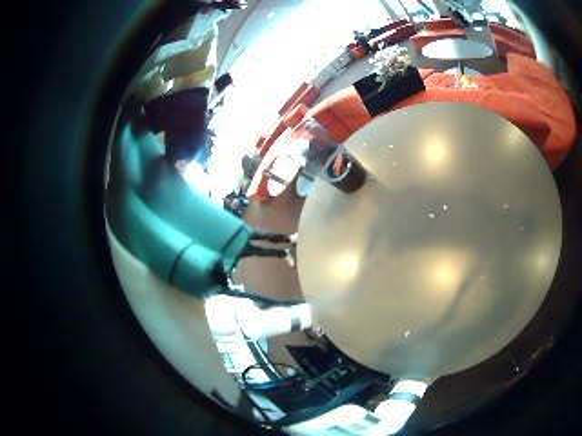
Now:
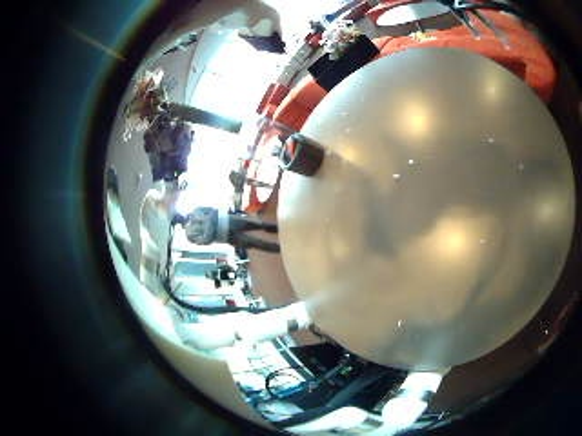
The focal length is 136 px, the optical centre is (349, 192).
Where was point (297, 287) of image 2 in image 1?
[307, 289]
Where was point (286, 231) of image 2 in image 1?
[307, 235]
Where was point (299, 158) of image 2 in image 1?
[346, 177]
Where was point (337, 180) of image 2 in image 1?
[374, 205]
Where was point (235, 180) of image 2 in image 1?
[247, 165]
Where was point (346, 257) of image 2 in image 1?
[370, 272]
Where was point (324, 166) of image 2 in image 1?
[362, 188]
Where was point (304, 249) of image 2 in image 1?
[325, 257]
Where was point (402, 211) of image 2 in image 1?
[428, 244]
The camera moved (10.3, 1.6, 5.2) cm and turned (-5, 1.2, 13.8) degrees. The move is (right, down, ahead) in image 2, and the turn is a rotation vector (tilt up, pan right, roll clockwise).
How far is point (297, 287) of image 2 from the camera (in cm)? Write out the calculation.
In image 1: (307, 289)
Lens distortion: too large to triangulate
Depth: about 40.9 cm
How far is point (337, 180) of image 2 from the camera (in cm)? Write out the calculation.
In image 1: (374, 205)
Lens distortion: small
With the camera's turn undone = (374, 205) rotated by (5, -1.2, -13.8) degrees = (372, 187)
Parallax in x = 372 - 337 = 35 px
Pixels from centre = 372 - 349 = 23 px
Depth = (focal length * move right - pixels from centre * move ahead) / parallax = (136 * 10.3 - 23 * 5.2) / 35 = (1400.8 - 119.6) / 35 = 1281.2 / 35 = 36.6 cm
